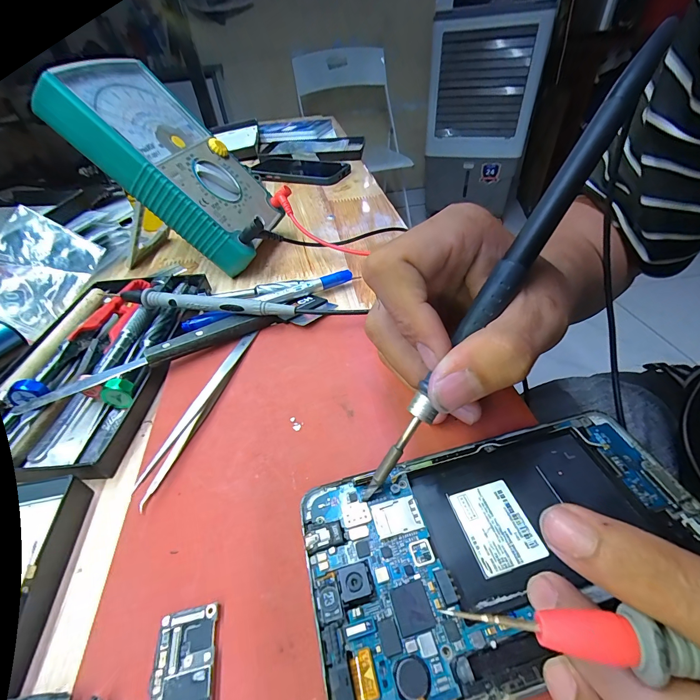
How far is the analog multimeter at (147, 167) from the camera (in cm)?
29.1
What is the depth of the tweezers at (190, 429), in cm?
19.1
